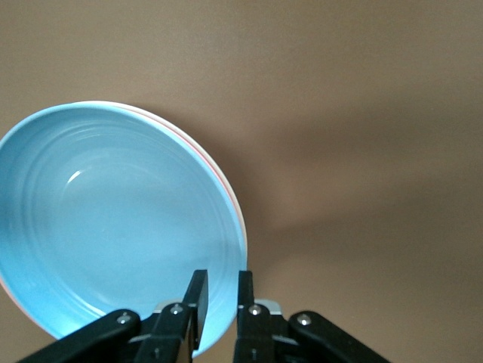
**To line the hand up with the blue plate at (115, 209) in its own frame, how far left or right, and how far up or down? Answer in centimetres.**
Left 7.1 centimetres, up 4.0 centimetres.

